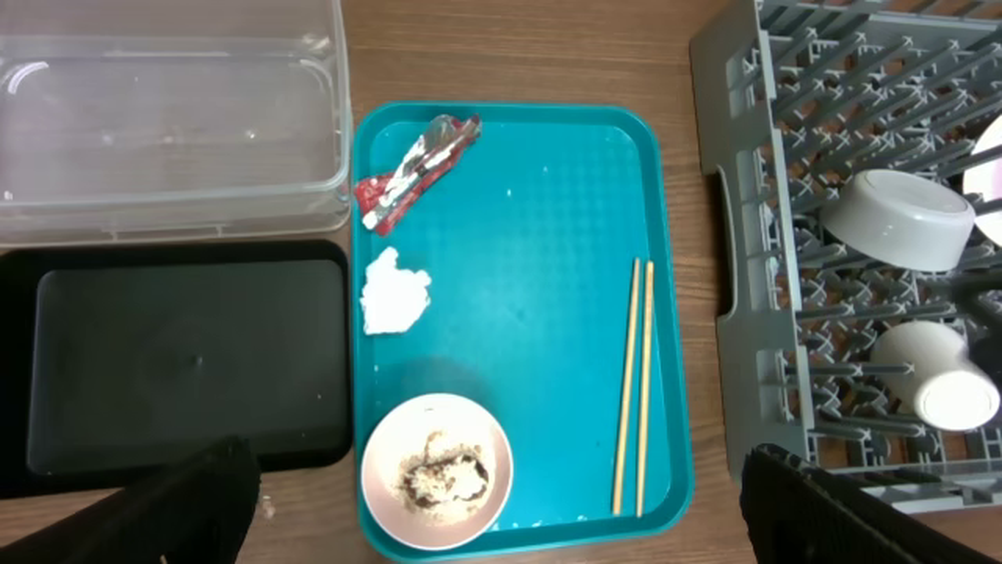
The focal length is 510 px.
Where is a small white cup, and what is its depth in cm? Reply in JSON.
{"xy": [947, 390], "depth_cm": 41.9}
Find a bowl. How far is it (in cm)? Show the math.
Pixel: (429, 415)
Edge pixels: (360, 471), (512, 471)
Apparent span = 512 − 360 = 152 px
Real span ≈ 12.2 cm
Depth = focal length × real span ÷ apparent span = 510 × 12.2 ÷ 152 = 40.9 cm
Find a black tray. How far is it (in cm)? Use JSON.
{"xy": [176, 343], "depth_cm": 43.1}
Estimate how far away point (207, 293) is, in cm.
44.1
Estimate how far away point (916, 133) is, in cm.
55.8
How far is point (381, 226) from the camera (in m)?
0.47
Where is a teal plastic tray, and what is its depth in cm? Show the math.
Pixel: (526, 232)
Edge pixels: (353, 335), (676, 317)
Apparent span = √((676 − 353)² + (335 − 317)²) = 324 px
Real span ≈ 30.5 cm
Depth = focal length × real span ÷ apparent span = 510 × 30.5 ÷ 324 = 48.0 cm
